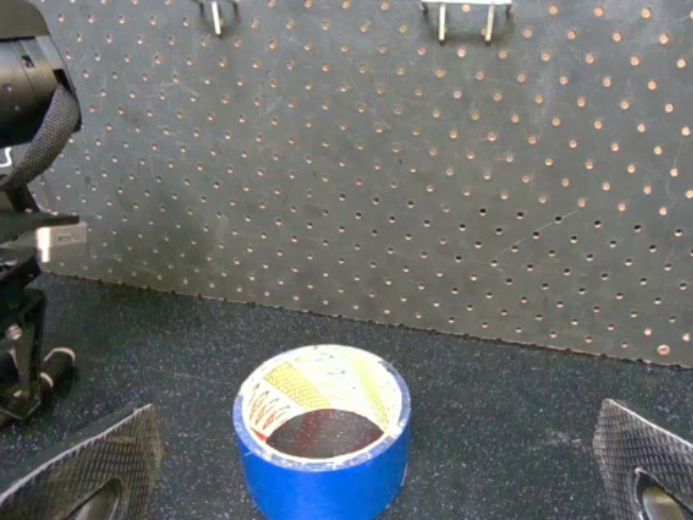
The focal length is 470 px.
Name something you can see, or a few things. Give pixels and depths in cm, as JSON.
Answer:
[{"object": "tape", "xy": [325, 432], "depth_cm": 29.3}]

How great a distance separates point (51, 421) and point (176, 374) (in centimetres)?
7.7

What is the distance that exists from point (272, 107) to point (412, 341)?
20.2 centimetres

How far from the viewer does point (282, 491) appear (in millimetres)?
227

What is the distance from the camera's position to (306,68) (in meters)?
0.325

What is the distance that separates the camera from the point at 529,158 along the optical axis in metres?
0.304

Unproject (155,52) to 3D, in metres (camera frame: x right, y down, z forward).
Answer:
(-0.138, -0.150, 0.353)

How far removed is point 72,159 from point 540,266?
1.265 ft

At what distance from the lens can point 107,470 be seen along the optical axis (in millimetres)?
81

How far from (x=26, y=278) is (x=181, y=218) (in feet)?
0.462

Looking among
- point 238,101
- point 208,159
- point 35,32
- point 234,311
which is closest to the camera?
point 35,32

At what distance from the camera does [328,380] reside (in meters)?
0.290

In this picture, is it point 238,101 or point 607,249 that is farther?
point 238,101

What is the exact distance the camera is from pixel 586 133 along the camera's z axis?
288 mm

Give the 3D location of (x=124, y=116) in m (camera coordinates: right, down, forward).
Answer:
(-0.172, -0.112, 0.380)

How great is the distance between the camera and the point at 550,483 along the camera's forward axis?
0.836ft

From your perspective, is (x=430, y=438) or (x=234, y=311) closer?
(x=430, y=438)

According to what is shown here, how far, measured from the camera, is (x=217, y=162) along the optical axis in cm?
37.2
